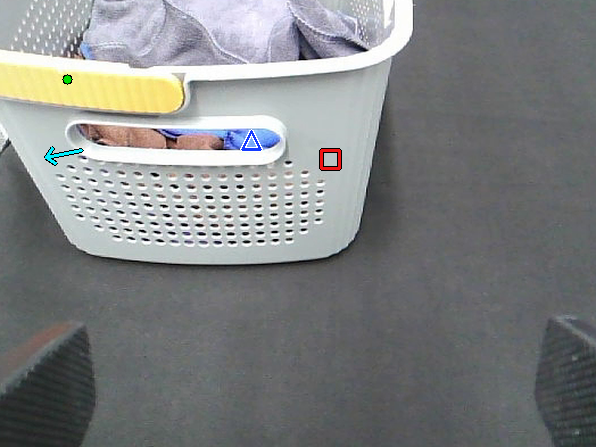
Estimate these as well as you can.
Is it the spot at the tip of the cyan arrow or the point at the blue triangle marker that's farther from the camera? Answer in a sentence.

I think the point at the blue triangle marker.

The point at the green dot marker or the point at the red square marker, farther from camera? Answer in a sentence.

The point at the red square marker is farther.

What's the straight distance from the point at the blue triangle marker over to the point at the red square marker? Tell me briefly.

roughly 10.3 cm

